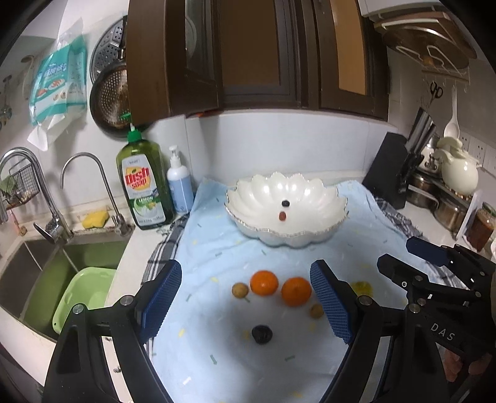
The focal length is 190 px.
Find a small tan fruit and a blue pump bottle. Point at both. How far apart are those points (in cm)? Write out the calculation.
Small tan fruit: at (240, 290), depth ≈ 28.0 cm
Blue pump bottle: at (180, 186), depth ≈ 45.5 cm
Offset in the image plane ≈ 24.2 cm
Depth offset = 45.5 - 28.0 = 17.5 cm
Distance = √(offset in the image plane² + depth offset²) = √(24.2² + 17.5²) = 29.9 cm
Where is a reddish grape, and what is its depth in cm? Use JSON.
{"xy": [282, 216], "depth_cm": 44.5}
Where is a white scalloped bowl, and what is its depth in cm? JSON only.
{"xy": [307, 192], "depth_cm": 51.0}
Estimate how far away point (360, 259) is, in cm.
32.7
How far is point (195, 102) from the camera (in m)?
0.260
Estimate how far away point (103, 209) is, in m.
0.506
